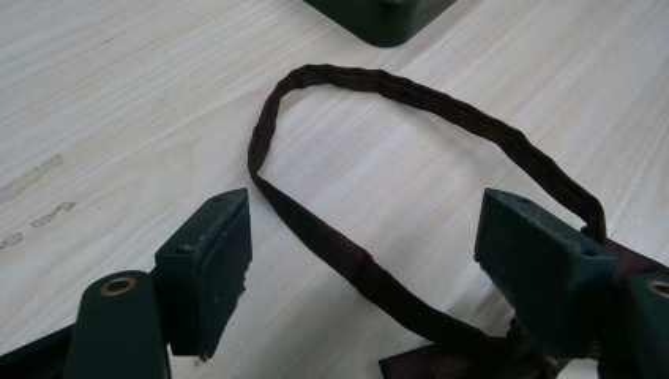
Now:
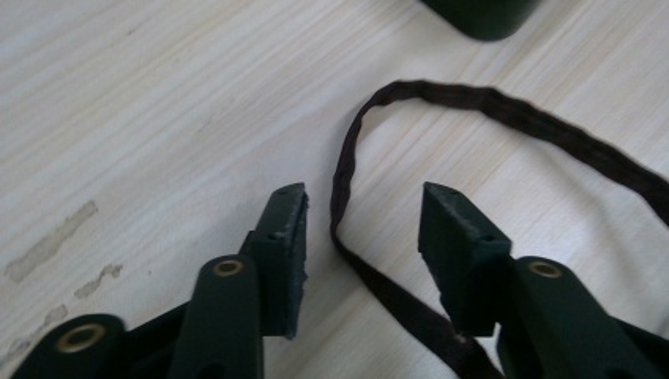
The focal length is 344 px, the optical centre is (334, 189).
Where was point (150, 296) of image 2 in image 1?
[96, 225]
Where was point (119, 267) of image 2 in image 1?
[73, 204]
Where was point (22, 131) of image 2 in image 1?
[10, 106]
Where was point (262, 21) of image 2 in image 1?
[213, 34]
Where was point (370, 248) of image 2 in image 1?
[284, 188]
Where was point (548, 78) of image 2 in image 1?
[432, 71]
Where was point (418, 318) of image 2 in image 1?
[320, 238]
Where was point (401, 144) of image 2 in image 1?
[314, 115]
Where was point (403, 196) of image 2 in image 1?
[313, 151]
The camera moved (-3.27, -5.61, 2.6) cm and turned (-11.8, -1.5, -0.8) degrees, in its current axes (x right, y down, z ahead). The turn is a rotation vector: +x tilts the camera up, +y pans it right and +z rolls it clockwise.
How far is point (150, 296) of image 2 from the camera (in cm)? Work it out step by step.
Match in image 1: (96, 225)
Lens distortion: small
Without the rotation = (96, 225) rotated by (11.8, 1.5, 0.8) degrees = (109, 151)
Parallax in y = 151 - 296 = -145 px
Pixels from centre = 151 - 189 = -38 px
Depth = (focal length · move down - pixels from centre · move ahead) / parallax = (344 · (-5.61) - (-38) · 2.6) / (-145) = (-1929.84 - (-98.8)) / (-145) = -1831.04 / (-145) = 12.6 cm
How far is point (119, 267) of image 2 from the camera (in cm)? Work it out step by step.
Match in image 1: (73, 204)
Lens distortion: small
Without the rotation = (73, 204) rotated by (11.8, 1.5, 0.8) degrees = (84, 129)
Parallax in y = 129 - 267 = -138 px
Pixels from centre = 129 - 189 = -60 px
Depth = (focal length · move down - pixels from centre · move ahead) / parallax = (344 · (-5.61) - (-60) · 2.6) / (-138) = (-1929.84 - (-156)) / (-138) = -1773.84 / (-138) = 12.9 cm
